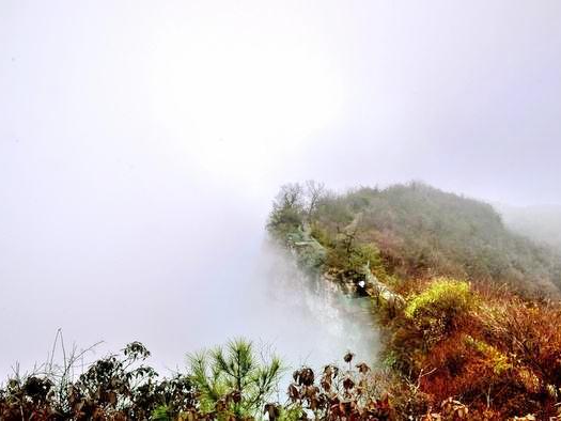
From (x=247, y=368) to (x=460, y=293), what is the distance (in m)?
8.96

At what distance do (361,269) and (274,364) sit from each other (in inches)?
483

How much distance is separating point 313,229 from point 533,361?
634 inches

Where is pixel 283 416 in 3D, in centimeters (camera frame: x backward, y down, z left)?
(-451, 272, -5)

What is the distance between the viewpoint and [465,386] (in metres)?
7.68

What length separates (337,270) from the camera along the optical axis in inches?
686

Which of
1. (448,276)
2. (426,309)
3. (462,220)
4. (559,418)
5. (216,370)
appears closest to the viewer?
(559,418)

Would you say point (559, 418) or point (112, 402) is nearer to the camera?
point (559, 418)

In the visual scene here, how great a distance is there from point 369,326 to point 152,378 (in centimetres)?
938

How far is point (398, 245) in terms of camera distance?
2128cm

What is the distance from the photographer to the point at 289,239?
23256 millimetres

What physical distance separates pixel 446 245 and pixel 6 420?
2490 centimetres

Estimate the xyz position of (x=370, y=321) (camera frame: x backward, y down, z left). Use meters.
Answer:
(-14.23, 4.70, -3.82)

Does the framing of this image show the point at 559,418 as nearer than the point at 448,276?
Yes

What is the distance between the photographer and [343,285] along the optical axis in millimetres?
16822

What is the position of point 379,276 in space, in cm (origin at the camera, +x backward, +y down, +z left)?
(-1660, 327, -494)

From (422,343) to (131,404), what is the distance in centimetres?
887

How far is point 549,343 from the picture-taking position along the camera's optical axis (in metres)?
7.43

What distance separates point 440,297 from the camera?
11564 millimetres

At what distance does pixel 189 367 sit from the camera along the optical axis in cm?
594

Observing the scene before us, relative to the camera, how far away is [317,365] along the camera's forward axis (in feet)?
54.4

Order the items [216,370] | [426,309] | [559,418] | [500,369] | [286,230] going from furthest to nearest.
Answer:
[286,230], [426,309], [500,369], [216,370], [559,418]
